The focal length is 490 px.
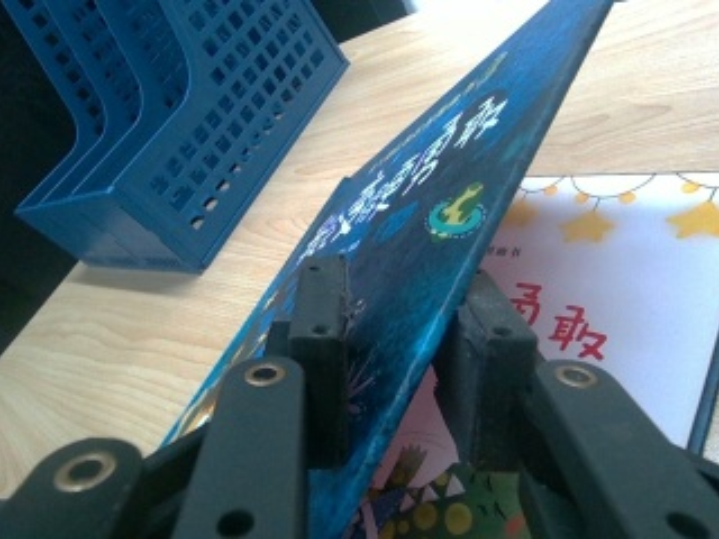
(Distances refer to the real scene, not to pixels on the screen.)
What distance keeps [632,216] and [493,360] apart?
15.2 centimetres

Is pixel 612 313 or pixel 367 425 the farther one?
pixel 612 313

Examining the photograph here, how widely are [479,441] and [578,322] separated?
0.382 ft

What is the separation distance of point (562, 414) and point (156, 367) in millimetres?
306

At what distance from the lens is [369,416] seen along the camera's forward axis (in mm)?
82

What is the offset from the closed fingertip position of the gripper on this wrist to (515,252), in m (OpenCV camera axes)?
(0.061, -0.014, 0.101)

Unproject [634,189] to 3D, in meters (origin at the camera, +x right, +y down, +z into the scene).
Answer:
(0.112, -0.033, 0.201)

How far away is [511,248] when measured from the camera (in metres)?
0.217

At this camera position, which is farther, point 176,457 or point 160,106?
point 160,106

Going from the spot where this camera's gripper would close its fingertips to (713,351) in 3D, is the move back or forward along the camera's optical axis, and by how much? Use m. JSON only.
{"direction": "forward", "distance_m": 0.036}

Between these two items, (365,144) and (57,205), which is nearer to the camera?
(365,144)

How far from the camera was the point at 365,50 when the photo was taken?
18.93 inches

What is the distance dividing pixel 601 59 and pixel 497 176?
21.6 centimetres

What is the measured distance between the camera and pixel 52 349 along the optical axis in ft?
1.447

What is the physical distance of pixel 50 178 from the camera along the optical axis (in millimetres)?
505

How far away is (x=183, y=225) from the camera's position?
356 millimetres

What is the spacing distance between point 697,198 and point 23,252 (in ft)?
4.252

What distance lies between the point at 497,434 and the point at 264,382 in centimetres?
3.8

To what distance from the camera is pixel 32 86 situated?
109.4 centimetres

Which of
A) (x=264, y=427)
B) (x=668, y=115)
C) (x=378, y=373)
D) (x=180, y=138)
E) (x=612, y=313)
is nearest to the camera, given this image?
(x=264, y=427)

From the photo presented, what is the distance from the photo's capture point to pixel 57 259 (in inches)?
45.79

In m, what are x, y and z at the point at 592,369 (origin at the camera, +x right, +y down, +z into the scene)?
(0.035, 0.015, 0.074)

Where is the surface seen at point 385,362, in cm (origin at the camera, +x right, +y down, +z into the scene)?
(0.5, 1.7, 9.0)

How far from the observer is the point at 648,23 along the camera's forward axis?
0.264 meters

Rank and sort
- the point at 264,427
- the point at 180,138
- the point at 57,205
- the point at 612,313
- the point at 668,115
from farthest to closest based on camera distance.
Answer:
the point at 57,205, the point at 180,138, the point at 668,115, the point at 612,313, the point at 264,427

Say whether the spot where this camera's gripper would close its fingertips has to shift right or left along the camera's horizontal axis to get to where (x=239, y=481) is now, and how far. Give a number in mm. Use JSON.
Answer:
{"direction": "left", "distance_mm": 19}

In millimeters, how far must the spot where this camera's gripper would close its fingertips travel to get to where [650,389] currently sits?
96
